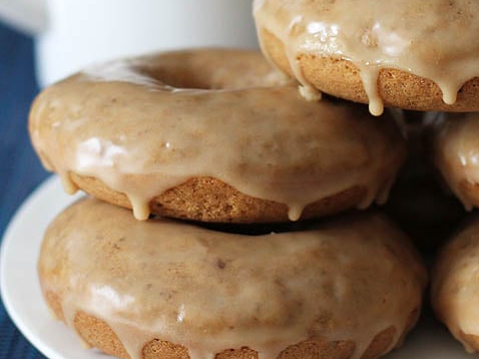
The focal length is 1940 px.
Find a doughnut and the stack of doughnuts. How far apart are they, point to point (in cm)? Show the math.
Doughnut: pixel (230, 293), depth ≈ 41.4 cm
Stack of doughnuts: pixel (221, 221), depth ≈ 43.2 cm
Difference in the image plane ≈ 1.4 cm
Depth difference = 43.2 - 41.4 = 1.8 cm
Distance = sqrt(difference in the image plane^2 + depth difference^2) = sqrt(1.4^2 + 1.8^2) = 2.3 cm
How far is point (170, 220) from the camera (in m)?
0.435
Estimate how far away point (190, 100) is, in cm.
43.4
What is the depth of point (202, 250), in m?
0.420
